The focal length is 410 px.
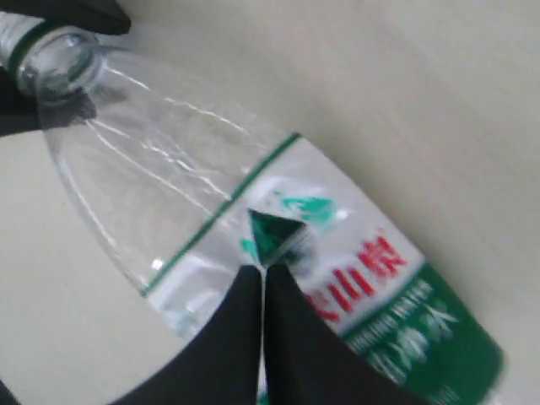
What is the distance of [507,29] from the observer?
105 mm

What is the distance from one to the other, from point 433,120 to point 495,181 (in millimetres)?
25

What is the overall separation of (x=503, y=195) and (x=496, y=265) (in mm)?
23

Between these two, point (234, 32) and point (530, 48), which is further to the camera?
point (234, 32)

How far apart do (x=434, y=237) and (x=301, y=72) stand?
6.7 cm

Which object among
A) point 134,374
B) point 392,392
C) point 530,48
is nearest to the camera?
point 392,392

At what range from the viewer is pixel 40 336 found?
24.5 cm

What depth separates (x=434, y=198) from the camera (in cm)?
12.8

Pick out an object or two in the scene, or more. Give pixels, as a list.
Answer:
- green-and-white label (354,278)

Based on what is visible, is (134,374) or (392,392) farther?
(134,374)

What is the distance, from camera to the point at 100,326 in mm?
219

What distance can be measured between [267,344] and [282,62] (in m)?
0.083

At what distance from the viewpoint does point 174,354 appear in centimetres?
20.3

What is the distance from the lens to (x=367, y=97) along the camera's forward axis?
12.5cm

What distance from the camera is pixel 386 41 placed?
0.117m

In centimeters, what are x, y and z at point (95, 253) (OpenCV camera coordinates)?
(-8.3, 3.3, 20.1)

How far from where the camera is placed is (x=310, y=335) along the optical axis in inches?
3.16

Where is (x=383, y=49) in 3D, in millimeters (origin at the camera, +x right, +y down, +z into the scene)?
(32, -38, 118)
